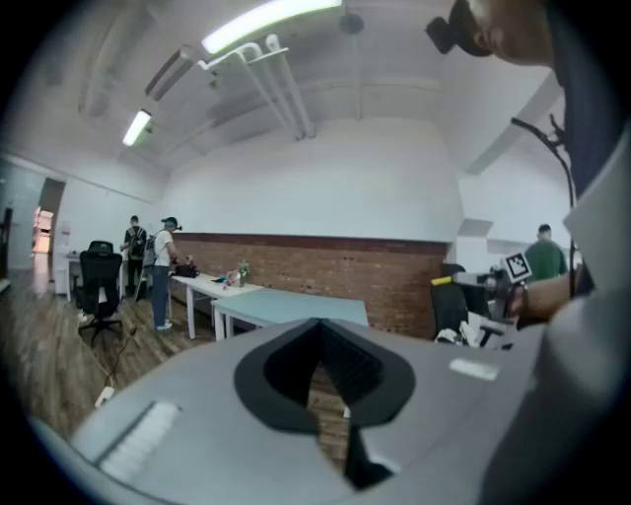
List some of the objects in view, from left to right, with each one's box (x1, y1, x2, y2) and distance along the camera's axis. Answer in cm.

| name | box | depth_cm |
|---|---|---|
| black bag | [174, 265, 200, 278] | 177.9 |
| green bottle | [239, 260, 249, 287] | 183.7 |

